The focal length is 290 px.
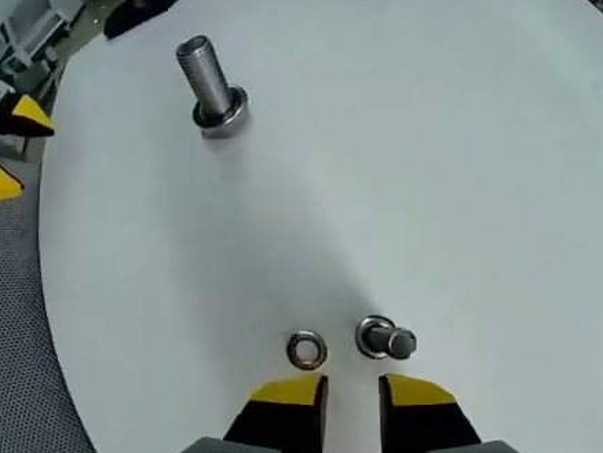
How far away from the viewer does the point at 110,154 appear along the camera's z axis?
0.632 feet

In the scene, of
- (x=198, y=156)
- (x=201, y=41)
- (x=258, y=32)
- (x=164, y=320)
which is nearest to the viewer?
(x=201, y=41)

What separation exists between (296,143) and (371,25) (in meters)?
0.150

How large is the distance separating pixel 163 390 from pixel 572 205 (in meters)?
0.290

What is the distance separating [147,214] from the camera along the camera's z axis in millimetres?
168

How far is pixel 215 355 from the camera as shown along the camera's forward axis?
13.6 cm

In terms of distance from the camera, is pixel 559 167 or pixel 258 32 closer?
pixel 559 167

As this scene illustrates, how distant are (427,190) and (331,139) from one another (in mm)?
64

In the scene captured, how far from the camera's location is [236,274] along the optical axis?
0.149 metres

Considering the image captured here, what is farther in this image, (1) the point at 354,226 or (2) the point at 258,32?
(2) the point at 258,32

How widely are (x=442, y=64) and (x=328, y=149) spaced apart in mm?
129

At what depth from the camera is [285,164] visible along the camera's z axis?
6.58 inches

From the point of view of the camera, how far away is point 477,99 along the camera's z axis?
0.565ft

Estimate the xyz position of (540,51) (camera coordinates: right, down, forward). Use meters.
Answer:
(0.250, -0.205, 0.194)

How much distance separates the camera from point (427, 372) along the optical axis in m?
0.121

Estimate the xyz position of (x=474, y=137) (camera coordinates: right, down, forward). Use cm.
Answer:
(11.1, -6.2, 16.2)

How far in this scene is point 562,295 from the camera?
0.121 m
